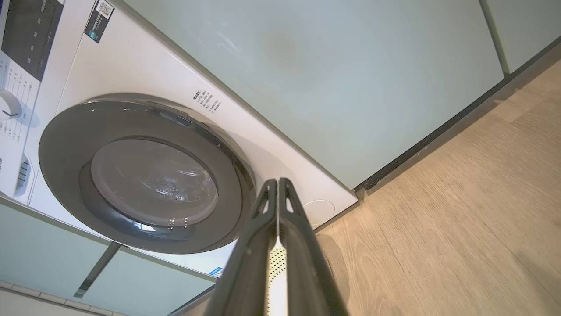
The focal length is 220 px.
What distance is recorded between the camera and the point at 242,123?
42.9 cm

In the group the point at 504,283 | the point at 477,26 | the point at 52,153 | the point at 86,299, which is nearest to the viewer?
the point at 504,283

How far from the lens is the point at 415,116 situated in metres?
0.461

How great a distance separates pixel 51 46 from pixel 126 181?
1.040 feet

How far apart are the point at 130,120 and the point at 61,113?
12.3 centimetres

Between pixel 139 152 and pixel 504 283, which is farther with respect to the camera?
pixel 139 152

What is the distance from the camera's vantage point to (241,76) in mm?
378

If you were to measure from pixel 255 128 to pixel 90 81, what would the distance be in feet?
0.984

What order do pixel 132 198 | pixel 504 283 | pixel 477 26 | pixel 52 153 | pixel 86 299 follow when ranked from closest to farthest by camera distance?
pixel 504 283
pixel 477 26
pixel 52 153
pixel 132 198
pixel 86 299

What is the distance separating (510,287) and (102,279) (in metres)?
1.153

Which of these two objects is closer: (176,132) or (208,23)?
(208,23)

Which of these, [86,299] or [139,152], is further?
[86,299]

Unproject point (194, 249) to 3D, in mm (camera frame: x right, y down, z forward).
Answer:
(-243, 271, 622)

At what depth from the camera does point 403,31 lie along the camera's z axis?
1.190ft

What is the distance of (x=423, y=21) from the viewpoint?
0.356 meters

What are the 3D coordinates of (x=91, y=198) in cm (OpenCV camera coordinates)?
(-45.9, 10.2, 51.5)

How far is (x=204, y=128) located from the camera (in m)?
0.391

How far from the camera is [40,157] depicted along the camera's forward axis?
1.391 feet

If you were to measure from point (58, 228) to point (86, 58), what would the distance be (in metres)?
0.533

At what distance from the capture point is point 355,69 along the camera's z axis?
0.391 meters

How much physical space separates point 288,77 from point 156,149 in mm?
317

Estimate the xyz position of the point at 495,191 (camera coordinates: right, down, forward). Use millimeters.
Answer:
(434, 69, 406)

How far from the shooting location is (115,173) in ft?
1.677
